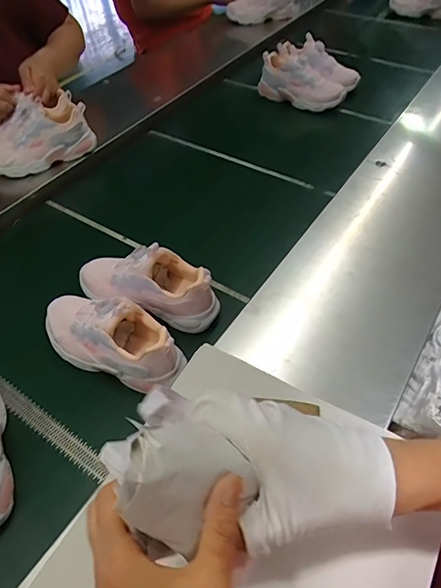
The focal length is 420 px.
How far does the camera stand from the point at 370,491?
0.250 meters

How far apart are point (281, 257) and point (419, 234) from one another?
0.760 ft

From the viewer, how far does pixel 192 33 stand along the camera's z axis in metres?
1.389

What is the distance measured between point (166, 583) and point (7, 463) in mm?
369

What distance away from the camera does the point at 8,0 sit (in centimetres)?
90.2

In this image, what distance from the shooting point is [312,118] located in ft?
3.302

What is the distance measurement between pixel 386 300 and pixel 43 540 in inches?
21.09

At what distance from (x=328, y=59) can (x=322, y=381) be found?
86.3 cm

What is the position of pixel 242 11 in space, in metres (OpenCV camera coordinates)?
(0.070, -0.883, 1.325)

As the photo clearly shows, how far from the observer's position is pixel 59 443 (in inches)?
20.87

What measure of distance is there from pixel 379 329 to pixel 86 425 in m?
0.467

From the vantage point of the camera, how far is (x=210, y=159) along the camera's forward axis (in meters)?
0.971

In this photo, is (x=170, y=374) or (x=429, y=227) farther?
(x=429, y=227)

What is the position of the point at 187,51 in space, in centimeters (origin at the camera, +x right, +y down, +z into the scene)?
(-11.0, -81.8, 143.5)

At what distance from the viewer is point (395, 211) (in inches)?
29.43

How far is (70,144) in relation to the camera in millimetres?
850

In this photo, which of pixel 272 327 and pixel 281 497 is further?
pixel 272 327

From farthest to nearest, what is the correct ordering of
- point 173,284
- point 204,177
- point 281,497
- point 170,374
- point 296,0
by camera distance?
1. point 296,0
2. point 204,177
3. point 173,284
4. point 170,374
5. point 281,497

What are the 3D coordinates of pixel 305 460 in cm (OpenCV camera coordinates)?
(5.0, 9.8, 25.1)

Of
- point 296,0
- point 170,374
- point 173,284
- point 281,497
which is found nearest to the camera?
point 281,497

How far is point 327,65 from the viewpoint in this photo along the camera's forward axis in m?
1.044

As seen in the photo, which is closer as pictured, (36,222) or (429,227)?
(429,227)

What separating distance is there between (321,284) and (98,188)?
21.87 inches
